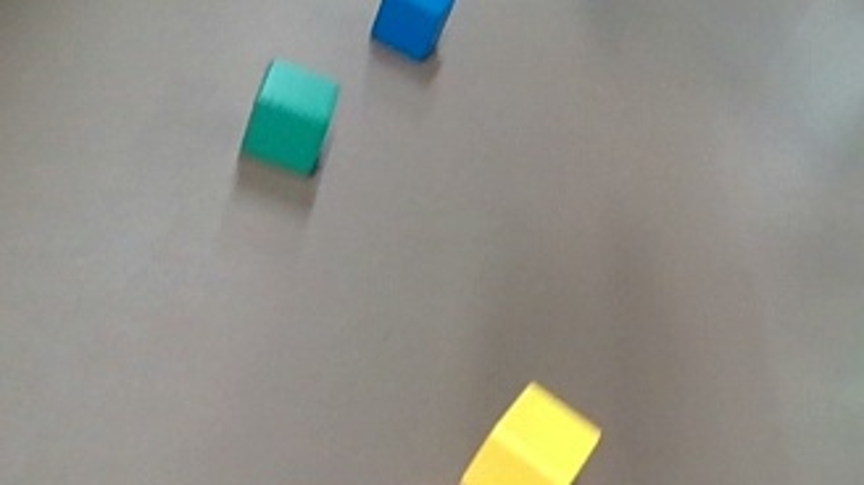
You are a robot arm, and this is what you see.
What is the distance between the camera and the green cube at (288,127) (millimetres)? 676 millimetres.
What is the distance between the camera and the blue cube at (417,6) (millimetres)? 830 millimetres.
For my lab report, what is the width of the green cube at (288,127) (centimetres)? Somewhere near 4.8 centimetres.
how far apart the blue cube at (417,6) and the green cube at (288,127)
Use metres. Roughly 0.218 metres in a straight line.
